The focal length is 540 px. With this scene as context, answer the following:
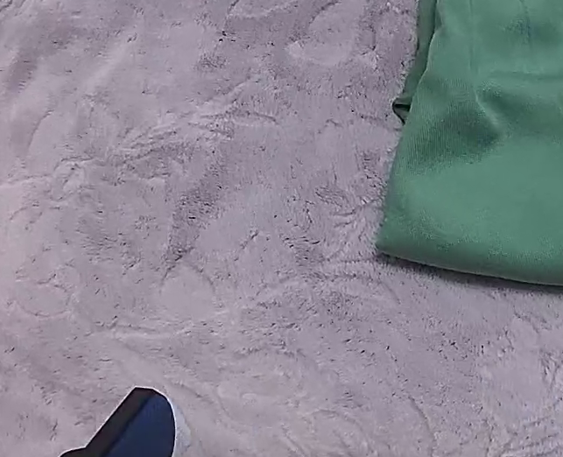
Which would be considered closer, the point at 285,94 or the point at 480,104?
the point at 480,104

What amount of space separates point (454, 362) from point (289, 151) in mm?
89

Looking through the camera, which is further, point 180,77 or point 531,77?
point 180,77

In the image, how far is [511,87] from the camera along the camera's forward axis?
0.506 ft

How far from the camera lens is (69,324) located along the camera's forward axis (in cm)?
18.6

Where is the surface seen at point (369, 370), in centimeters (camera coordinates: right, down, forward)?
(2.6, 4.4, 16.1)

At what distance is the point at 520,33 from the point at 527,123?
0.03 m

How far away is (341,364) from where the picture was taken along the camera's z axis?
16.3 cm

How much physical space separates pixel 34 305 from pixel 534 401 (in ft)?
0.59

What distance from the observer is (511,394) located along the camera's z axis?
0.487 feet

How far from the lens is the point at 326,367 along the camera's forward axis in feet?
0.54

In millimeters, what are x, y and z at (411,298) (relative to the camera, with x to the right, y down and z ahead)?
(40, 22, 164)

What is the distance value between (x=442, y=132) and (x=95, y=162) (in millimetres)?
128

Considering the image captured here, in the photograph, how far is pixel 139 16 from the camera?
0.21 metres

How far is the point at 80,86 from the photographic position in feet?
0.69

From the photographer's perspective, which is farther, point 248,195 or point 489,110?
point 248,195

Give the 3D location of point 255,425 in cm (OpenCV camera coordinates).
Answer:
(-1.0, 6.3, 16.5)

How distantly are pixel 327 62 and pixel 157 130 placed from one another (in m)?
0.07

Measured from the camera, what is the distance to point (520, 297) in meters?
0.15

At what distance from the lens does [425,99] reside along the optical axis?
15.8cm

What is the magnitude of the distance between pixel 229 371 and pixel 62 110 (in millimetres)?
127
